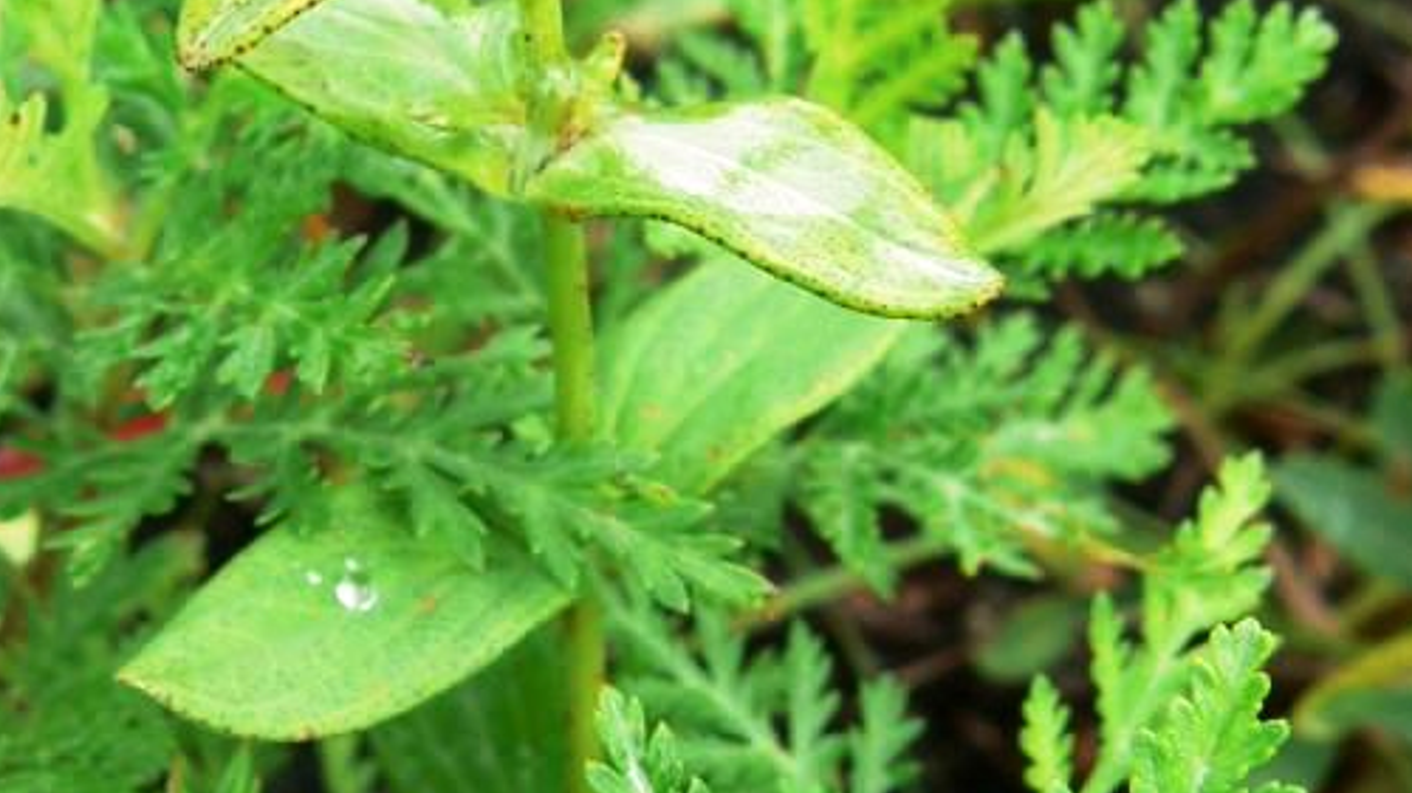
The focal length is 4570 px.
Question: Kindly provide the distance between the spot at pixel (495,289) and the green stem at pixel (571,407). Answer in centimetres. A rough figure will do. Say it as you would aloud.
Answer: Two centimetres.

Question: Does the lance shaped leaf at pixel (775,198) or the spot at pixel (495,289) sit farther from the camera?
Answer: The spot at pixel (495,289).

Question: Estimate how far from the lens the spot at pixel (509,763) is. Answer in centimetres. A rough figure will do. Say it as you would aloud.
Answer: Twenty-one centimetres.

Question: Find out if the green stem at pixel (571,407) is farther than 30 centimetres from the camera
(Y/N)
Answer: N.

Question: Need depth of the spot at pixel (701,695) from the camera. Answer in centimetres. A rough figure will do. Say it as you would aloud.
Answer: Twenty-one centimetres.

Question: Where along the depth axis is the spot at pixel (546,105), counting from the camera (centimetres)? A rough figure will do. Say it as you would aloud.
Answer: Nineteen centimetres.

